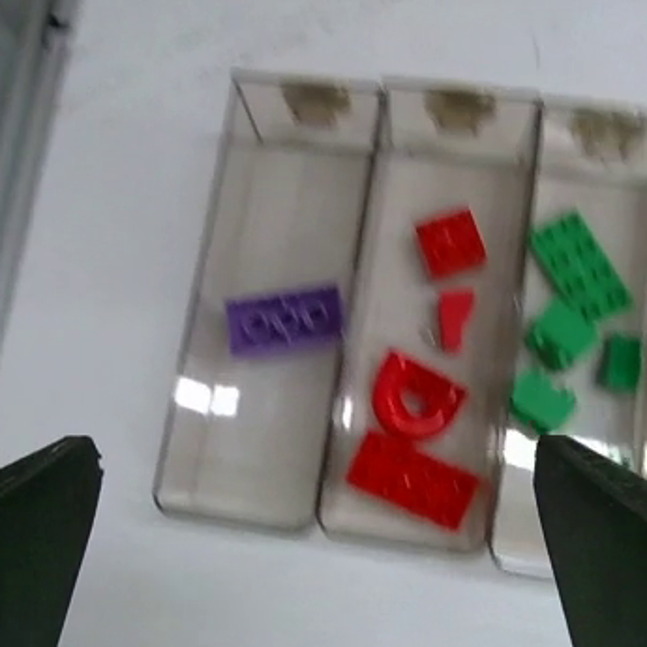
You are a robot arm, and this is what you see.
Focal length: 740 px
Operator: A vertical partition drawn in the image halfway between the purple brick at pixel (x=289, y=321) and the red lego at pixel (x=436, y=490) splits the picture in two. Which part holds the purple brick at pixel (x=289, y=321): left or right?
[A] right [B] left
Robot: B
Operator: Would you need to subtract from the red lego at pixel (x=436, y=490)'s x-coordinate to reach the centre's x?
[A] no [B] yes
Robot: B
